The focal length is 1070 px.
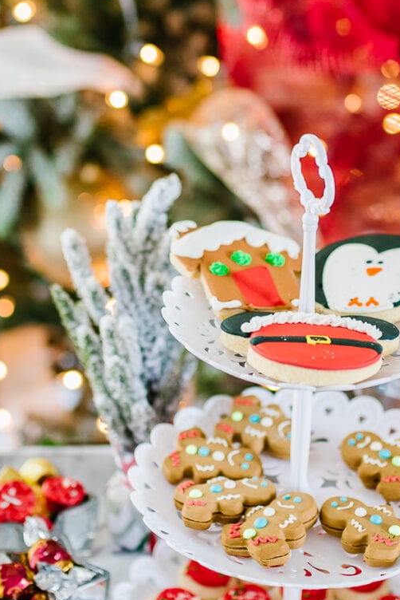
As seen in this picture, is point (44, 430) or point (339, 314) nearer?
point (339, 314)

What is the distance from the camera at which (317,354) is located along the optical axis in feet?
2.75

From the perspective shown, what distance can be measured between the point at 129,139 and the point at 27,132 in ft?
0.62

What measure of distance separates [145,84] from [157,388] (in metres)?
0.95

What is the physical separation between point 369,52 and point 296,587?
1061 mm

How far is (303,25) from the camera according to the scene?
67.8 inches

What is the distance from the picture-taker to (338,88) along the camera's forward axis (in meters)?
1.76

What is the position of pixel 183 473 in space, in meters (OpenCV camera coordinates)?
(-0.01, 0.16, 0.99)

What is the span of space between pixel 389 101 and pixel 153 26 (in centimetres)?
50

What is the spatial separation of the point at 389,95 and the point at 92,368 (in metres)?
0.83

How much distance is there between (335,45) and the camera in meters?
1.73

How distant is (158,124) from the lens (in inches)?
74.4

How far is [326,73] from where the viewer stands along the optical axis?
1.75m

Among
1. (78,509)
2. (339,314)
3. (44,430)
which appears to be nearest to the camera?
(339,314)

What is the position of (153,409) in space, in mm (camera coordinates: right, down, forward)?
(-49, 117, 1153)

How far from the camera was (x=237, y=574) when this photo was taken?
0.88 meters

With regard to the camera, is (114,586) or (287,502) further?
(114,586)

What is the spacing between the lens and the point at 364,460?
1.01 m

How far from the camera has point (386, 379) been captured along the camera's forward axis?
879mm

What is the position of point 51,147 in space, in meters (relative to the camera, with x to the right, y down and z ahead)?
(-0.26, -0.27, 1.94)

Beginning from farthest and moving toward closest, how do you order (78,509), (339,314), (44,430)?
(44,430)
(78,509)
(339,314)

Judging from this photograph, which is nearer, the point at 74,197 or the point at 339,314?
the point at 339,314

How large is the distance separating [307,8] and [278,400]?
83 cm
